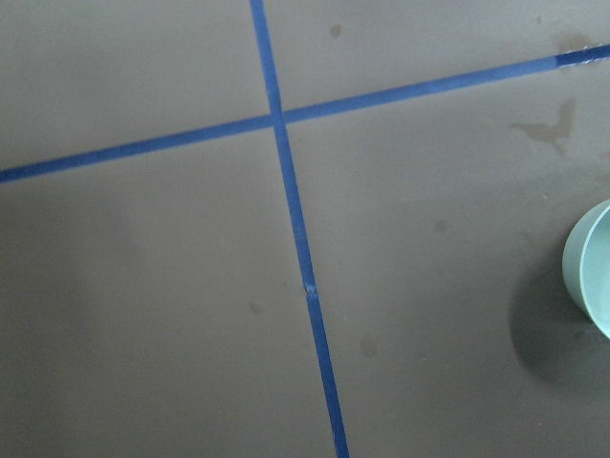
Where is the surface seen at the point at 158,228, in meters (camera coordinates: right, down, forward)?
(-0.114, -0.001, 0.348)

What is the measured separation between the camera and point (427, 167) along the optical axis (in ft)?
1.11

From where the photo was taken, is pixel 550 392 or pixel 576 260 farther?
pixel 550 392

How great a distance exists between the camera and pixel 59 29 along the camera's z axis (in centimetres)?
34.3

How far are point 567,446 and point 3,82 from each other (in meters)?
0.53

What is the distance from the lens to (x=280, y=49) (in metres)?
0.34

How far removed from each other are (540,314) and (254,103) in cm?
27.2

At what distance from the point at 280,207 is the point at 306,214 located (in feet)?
0.07

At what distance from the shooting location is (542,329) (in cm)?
34.2

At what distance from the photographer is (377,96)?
33.7 centimetres

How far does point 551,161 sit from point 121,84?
33.2 centimetres

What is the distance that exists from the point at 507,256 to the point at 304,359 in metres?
0.17

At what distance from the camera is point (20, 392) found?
35.9 cm

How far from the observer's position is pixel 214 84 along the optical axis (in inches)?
13.43

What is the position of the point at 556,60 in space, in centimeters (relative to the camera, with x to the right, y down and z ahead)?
(18.7, -12.5, 33.1)

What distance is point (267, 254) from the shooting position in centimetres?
34.6

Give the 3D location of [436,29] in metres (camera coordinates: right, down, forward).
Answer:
(0.098, -0.149, 0.333)

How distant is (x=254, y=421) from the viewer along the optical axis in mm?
354

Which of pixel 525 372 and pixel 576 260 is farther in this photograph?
pixel 525 372

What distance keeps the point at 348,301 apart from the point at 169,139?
187 millimetres
